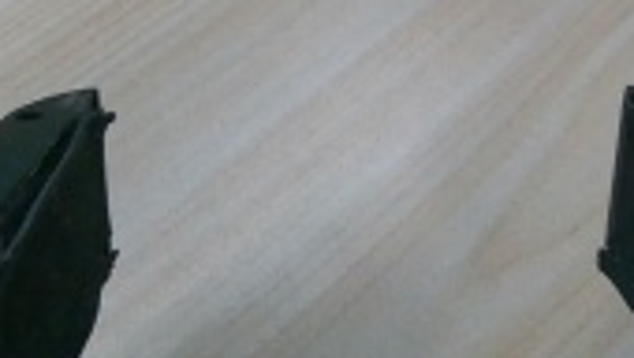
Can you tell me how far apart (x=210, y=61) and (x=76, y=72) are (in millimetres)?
25

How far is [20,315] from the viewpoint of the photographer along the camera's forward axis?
7.1 centimetres

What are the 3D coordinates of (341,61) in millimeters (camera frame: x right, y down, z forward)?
(5, -23, 155)

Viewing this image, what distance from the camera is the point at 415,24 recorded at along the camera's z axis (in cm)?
15.9

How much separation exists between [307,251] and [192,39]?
4.8 cm

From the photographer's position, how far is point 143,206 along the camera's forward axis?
5.56 inches

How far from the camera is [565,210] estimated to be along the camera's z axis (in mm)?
145

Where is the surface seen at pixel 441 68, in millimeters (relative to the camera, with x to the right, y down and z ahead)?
(24, -21, 155)

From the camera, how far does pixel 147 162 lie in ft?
0.47

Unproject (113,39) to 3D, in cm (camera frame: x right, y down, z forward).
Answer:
(-3.9, -2.7, 15.4)

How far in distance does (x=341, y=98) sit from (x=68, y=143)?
7.5 cm

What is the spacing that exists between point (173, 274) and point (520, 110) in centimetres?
7.0

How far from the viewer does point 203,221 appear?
141mm

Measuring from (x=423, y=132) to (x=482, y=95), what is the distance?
0.047 feet

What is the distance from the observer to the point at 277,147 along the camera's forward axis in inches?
5.79

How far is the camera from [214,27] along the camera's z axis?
0.513 feet

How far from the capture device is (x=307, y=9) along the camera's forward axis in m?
0.16

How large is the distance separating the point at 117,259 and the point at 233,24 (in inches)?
2.00
